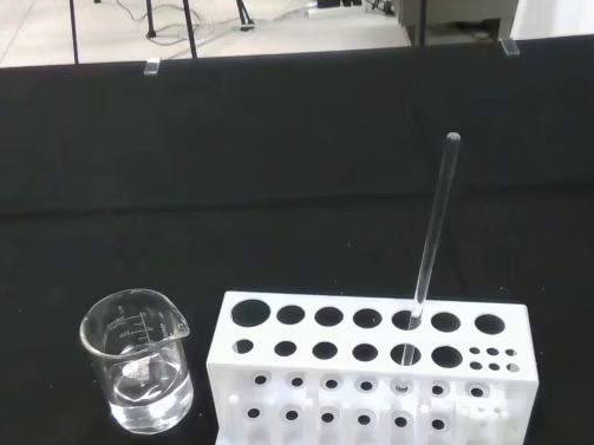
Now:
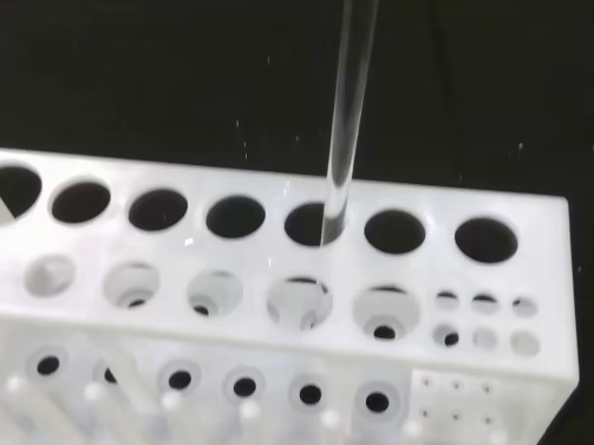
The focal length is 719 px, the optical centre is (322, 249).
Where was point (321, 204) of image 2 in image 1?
[409, 311]
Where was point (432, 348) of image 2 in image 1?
[470, 370]
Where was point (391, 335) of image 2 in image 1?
[441, 392]
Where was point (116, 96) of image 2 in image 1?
[263, 269]
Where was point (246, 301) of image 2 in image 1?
[380, 354]
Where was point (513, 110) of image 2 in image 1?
[496, 269]
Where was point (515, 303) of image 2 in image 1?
[506, 351]
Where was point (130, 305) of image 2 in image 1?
[292, 381]
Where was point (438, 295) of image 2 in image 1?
[470, 349]
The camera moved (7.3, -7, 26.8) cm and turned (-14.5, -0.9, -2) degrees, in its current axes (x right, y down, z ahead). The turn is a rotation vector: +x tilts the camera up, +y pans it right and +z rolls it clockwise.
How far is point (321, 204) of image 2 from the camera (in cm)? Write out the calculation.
In image 1: (409, 311)
Lens distortion: small
With the camera's turn undone = (409, 311) rotated by (14.5, 0.9, 2) degrees = (422, 131)
Disparity in x = 422 − 321 = 101 px
Pixels from centre = 422 − 322 = 100 px
Depth = (focal length × move right − pixels from centre × move ahead) ÷ disparity = (719 × 7.3 − 100 × 26.8) ÷ 101 = (5248.7 − 2680) ÷ 101 = 2568.7 ÷ 101 = 25.4 cm
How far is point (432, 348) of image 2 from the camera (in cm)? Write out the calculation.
In image 1: (470, 370)
Lens distortion: small
With the camera's turn undone = (470, 370) rotated by (14.5, 0.9, 2) degrees = (479, 192)
Disparity in y = 192 − 348 = -156 px
Pixels from centre = 192 − 249 = -57 px
Depth = (focal length × move down − pixels from centre × move ahead) ÷ disparity = (719 × (-7) − (-57) × 26.8) ÷ (-156) = (-5033 − (-1527.6)) ÷ (-156) = -3505.4 ÷ (-156) = 22.5 cm
